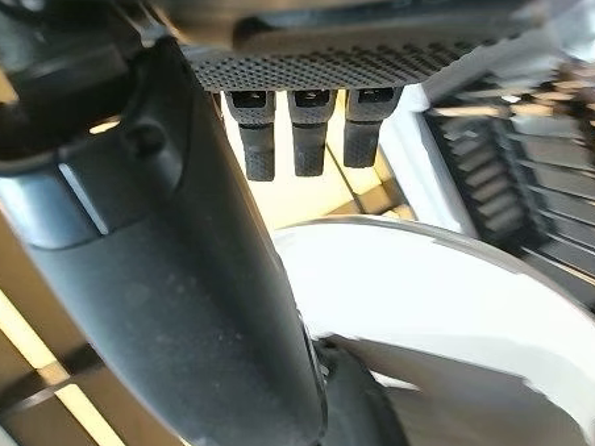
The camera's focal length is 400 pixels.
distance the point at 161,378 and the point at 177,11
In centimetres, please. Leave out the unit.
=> 5.5
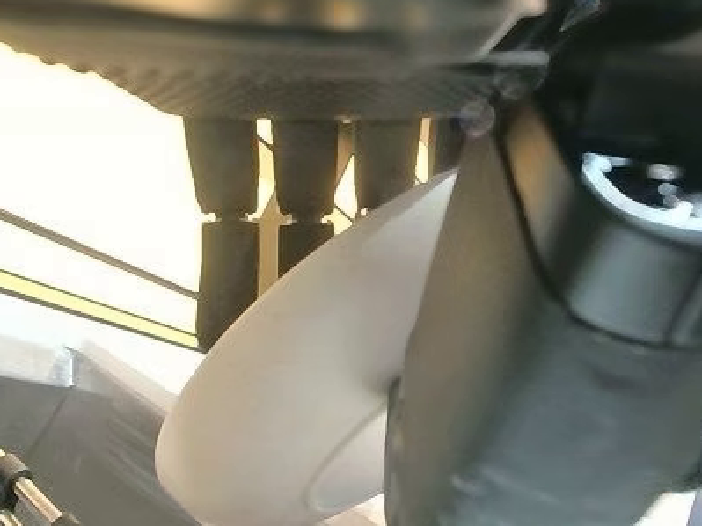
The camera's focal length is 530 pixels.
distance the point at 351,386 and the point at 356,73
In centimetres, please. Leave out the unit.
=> 6.2
